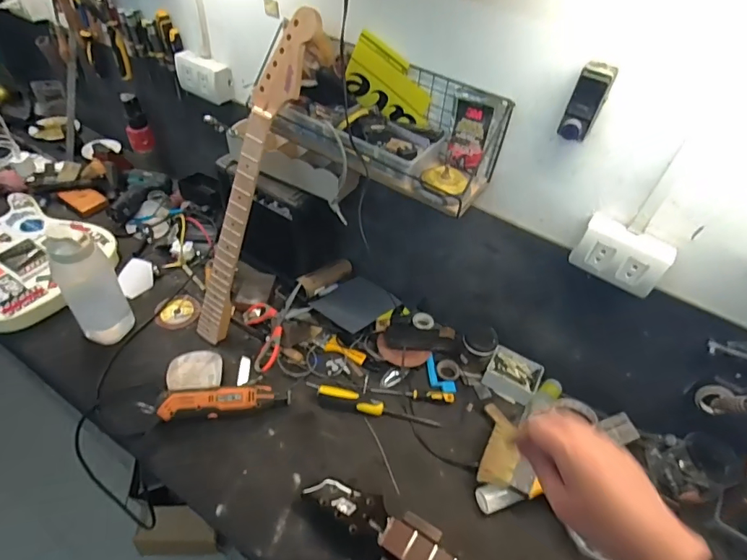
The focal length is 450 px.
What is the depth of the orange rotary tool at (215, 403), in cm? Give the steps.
Edge pixels: (156, 408), (290, 395)
True size parallel to the image plane ~ 24.9 cm
Size in the image = sqrt((290 - 156)**2 + (408 - 395)**2) = 135 px
Depth = focal length * true size / size in the image = 450 * 24.9 / 135 = 83.0 cm
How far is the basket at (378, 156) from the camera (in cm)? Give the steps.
Edge pixels: (286, 106), (480, 195)
True size parallel to the image plane ~ 34.9 cm
Size in the image = sqrt((480 - 286)**2 + (195 - 106)**2) = 213 px
Depth = focal length * true size / size in the image = 450 * 34.9 / 213 = 73.7 cm
